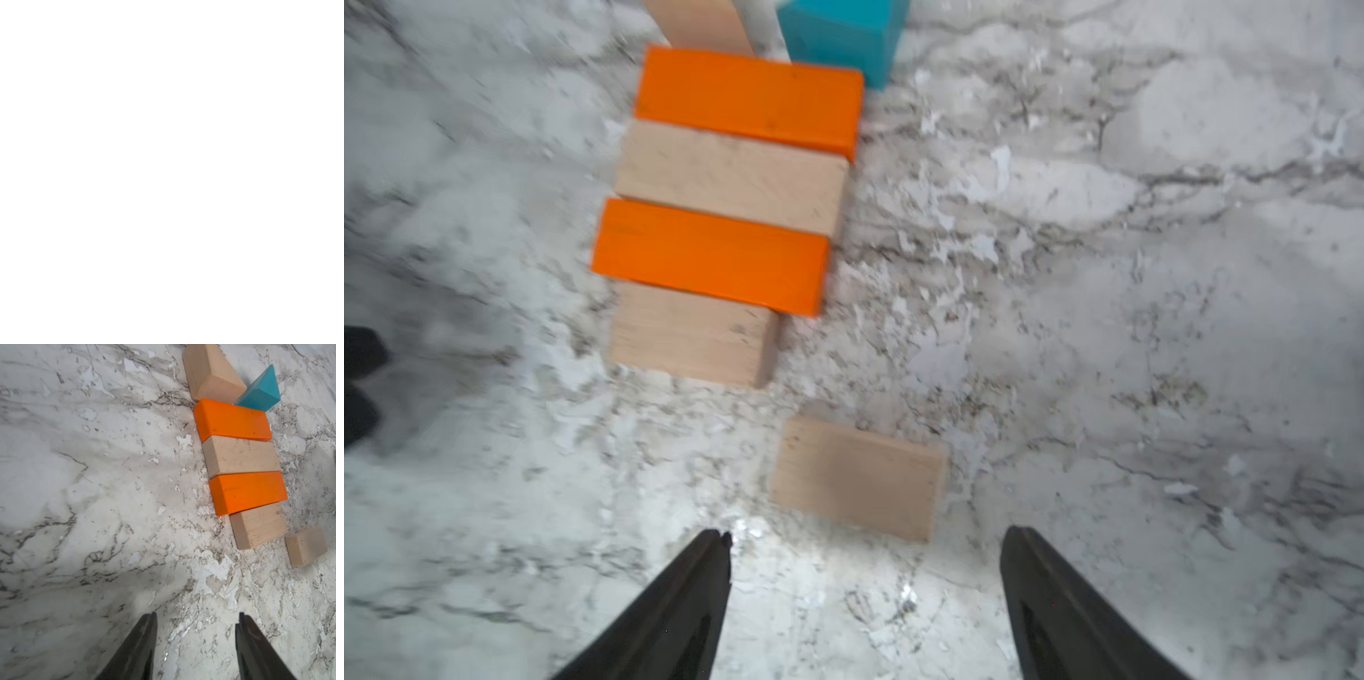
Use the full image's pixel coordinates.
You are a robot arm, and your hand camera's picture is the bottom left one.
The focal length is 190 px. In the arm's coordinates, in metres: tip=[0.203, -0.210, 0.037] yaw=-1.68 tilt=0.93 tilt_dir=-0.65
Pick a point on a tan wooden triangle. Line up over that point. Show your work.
Tan wooden triangle: pixel (211, 373)
Where the gripper would land: (168, 611)
Offset right in the image ~ 0.011 m
Offset up in the image ~ 0.155 m
Image right, in the arm's axes = (cos(yaw), sin(yaw)) = (cos(-1.68), sin(-1.68)) = (-0.109, -0.994)
Image up, in the arm's axes = (-sin(yaw), cos(yaw)) = (0.994, -0.109)
Move = offset right * image right + offset up * image up = 0.011 * (-0.109, -0.994) + 0.155 * (0.994, -0.109) = (0.153, -0.028) m
New position = tip + move = (0.203, -0.210) + (0.153, -0.028) = (0.356, -0.238) m
Distance to move = sqrt(0.153**2 + (-0.028)**2) = 0.156 m
Lined up already (within 0.02 m)? 0.156 >= 0.02, so no
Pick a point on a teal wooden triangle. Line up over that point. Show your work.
Teal wooden triangle: pixel (260, 390)
Where the gripper would land: (168, 611)
Offset right in the image ~ 0.070 m
Offset up in the image ~ 0.174 m
Image right, in the arm's axes = (cos(yaw), sin(yaw)) = (cos(-1.68), sin(-1.68)) = (-0.109, -0.994)
Image up, in the arm's axes = (-sin(yaw), cos(yaw)) = (0.994, -0.109)
Move = offset right * image right + offset up * image up = 0.070 * (-0.109, -0.994) + 0.174 * (0.994, -0.109) = (0.165, -0.089) m
New position = tip + move = (0.203, -0.210) + (0.165, -0.089) = (0.368, -0.299) m
Distance to move = sqrt(0.165**2 + (-0.089)**2) = 0.187 m
Lined up already (within 0.02 m)? 0.187 >= 0.02, so no
